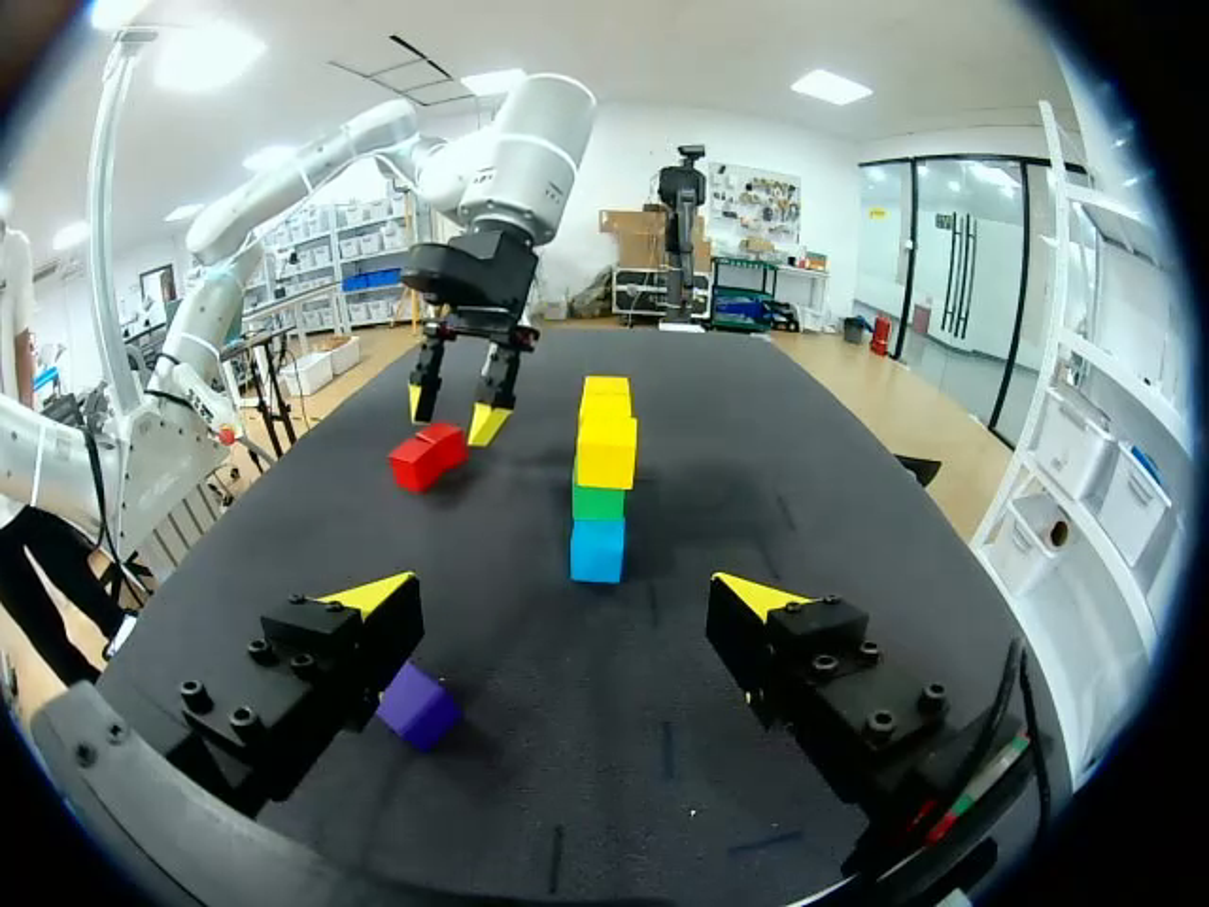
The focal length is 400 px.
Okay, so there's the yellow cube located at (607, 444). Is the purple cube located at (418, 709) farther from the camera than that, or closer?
closer

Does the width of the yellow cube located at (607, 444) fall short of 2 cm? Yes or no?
no

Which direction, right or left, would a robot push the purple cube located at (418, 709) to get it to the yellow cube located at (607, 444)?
right

